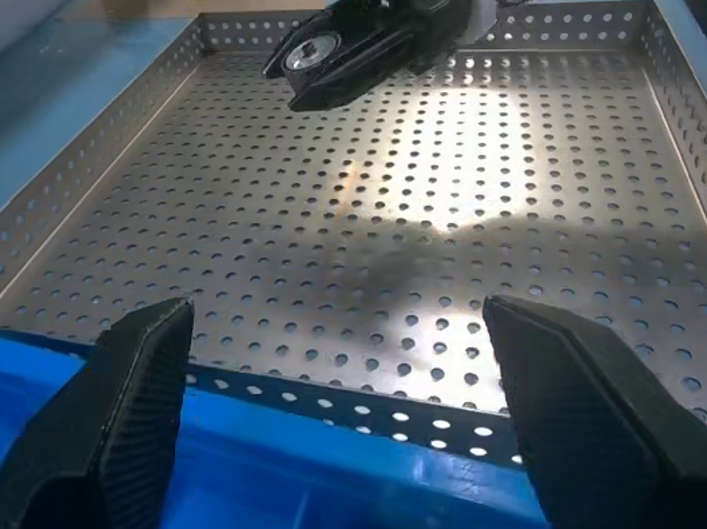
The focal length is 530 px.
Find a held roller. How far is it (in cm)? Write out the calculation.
Pixel: (314, 54)
Endpoints: (284, 70), (337, 35)
Span in the image = sqrt((337 - 284)^2 + (70 - 35)^2) = 64 px
Actual span ≈ 3.5 cm
Distance from the camera = focal length * actual span / span in the image = 530 * 3.5 / 64 = 29.0 cm
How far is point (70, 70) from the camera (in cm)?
54.9
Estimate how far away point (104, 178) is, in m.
0.40
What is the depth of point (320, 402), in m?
0.20
